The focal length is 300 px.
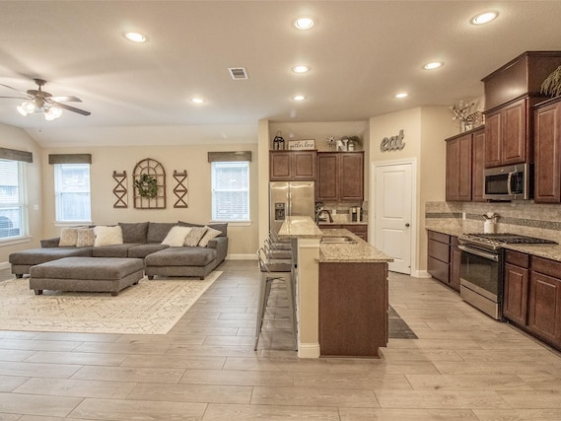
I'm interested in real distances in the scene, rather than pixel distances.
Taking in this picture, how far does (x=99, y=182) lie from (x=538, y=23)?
7.82m

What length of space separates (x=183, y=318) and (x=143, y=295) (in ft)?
3.89

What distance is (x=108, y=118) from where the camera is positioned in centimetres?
560

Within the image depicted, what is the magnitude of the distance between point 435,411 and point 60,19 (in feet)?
13.2

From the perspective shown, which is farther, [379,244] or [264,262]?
[379,244]

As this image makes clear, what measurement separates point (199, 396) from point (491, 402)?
1.97 meters

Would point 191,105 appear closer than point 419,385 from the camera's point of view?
No

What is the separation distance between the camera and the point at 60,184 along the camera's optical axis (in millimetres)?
7066

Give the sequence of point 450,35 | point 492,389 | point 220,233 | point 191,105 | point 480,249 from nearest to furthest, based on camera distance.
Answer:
point 492,389, point 450,35, point 480,249, point 191,105, point 220,233

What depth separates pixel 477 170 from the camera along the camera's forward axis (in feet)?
13.5

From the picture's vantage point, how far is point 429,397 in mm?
2043

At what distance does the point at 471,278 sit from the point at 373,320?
77.4 inches

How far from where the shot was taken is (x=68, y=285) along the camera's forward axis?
4.25m

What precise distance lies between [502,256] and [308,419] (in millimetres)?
2689

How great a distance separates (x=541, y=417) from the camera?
1.85 meters

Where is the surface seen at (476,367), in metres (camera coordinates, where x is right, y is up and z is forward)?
(1.58, -1.26, 2.40)

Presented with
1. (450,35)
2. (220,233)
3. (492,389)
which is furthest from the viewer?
(220,233)

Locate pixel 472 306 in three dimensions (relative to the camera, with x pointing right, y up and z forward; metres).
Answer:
(2.40, -1.19, 3.70)

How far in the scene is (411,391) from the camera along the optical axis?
2.11 m

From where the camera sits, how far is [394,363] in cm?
247

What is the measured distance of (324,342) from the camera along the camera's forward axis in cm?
257

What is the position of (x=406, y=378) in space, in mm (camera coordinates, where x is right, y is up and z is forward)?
(960, -1273, 2266)

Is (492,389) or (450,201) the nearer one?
(492,389)
